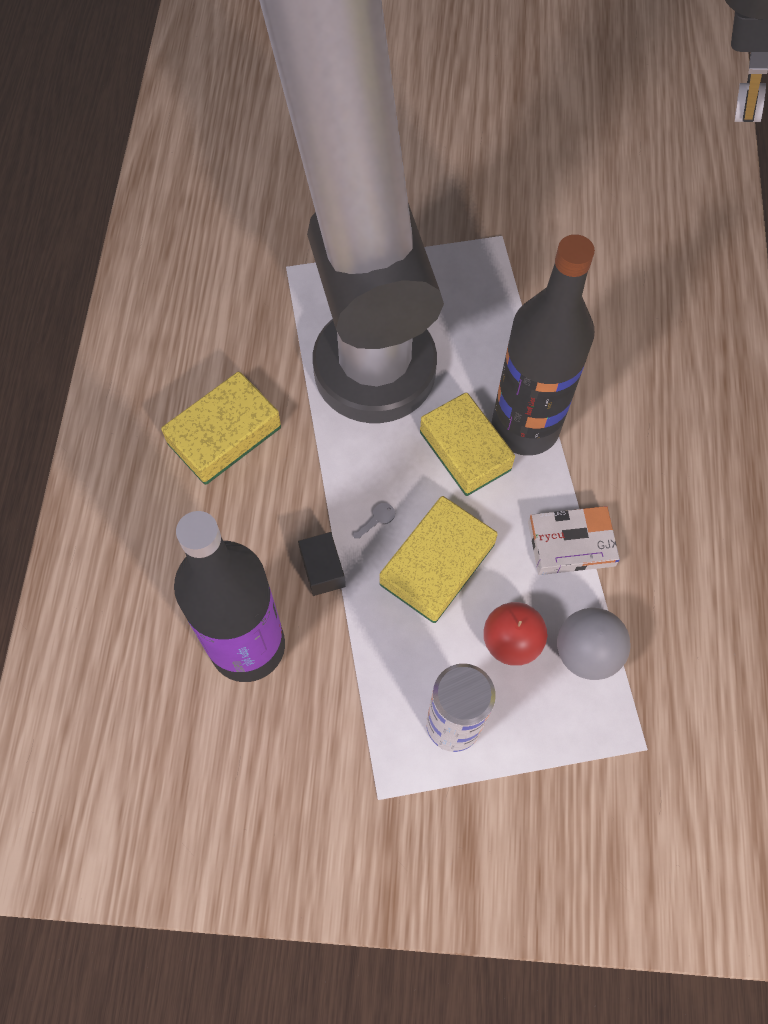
What's the distance to the bottle at 546,354 from the camera position?
[A] 89.9 centimeters [B] 126.5 centimeters
Answer: A
What's the straight distance from the sponge at 222,427 over to the bottle at 546,354?
[A] 87.4 centimeters [B] 55.7 centimeters [C] 35.5 centimeters
Answer: C
distance from the block at 322,563 to point 734,2?
[A] 128.2 centimeters [B] 59.7 centimeters [C] 12.9 centimeters [D] 27.8 centimeters
Answer: B
